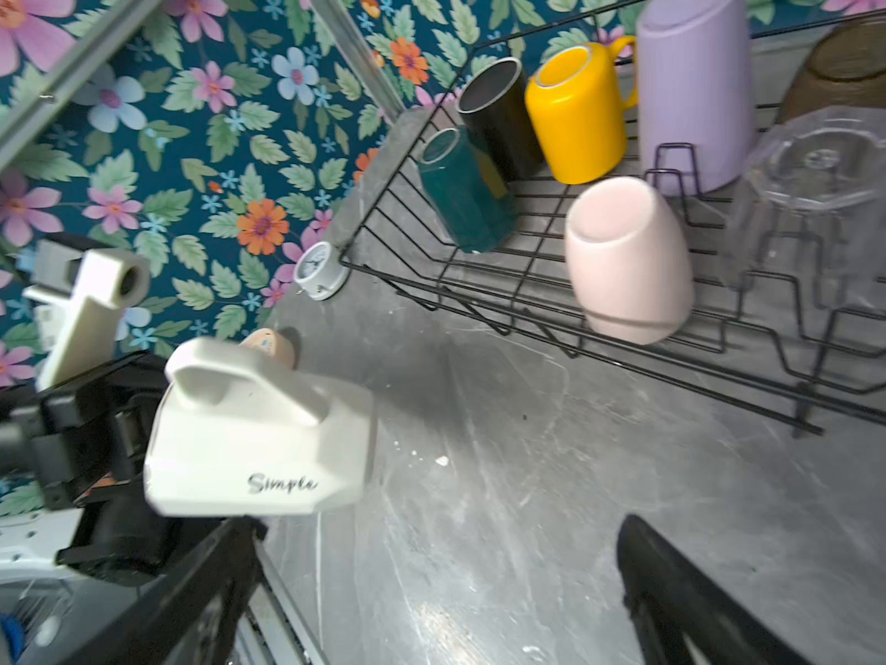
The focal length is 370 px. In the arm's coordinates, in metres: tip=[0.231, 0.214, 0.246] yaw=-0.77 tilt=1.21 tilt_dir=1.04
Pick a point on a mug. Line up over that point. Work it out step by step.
Mug: pixel (626, 245)
Where the gripper would land: (616, 597)
Gap right in the picture ≈ 0.078 m
Gap up in the picture ≈ 0.152 m
Picture right, in the arm's axes = (cos(yaw), sin(yaw)) = (cos(-0.77), sin(-0.77)) = (0.718, -0.696)
Picture up, in the arm's axes = (-sin(yaw), cos(yaw)) = (0.696, 0.718)
Move = gap right × picture right + gap up × picture up = 0.078 × (0.718, -0.696) + 0.152 × (0.696, 0.718) = (0.162, 0.055) m
Goal = tip + move = (0.231, 0.214) + (0.162, 0.055) = (0.393, 0.269) m
Length of the move = √(0.162² + 0.055²) = 0.171 m
Lined up to begin with (within 0.02 m)? 0.171 ≥ 0.02, so no
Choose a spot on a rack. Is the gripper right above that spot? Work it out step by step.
Rack: pixel (862, 342)
Where the gripper would land: (616, 597)
Gap right in the picture ≈ 0.191 m
Gap up in the picture ≈ 0.119 m
Picture right, in the arm's axes = (cos(yaw), sin(yaw)) = (cos(-0.77), sin(-0.77)) = (0.718, -0.696)
Picture up, in the arm's axes = (-sin(yaw), cos(yaw)) = (0.696, 0.718)
Move = gap right × picture right + gap up × picture up = 0.191 × (0.718, -0.696) + 0.119 × (0.696, 0.718) = (0.220, -0.047) m
Goal = tip + move = (0.231, 0.214) + (0.220, -0.047) = (0.451, 0.167) m
Length of the move = √(0.220² + (-0.047)²) = 0.225 m
Lined up (within 0.02 m)? 0.225 ≥ 0.02, so no
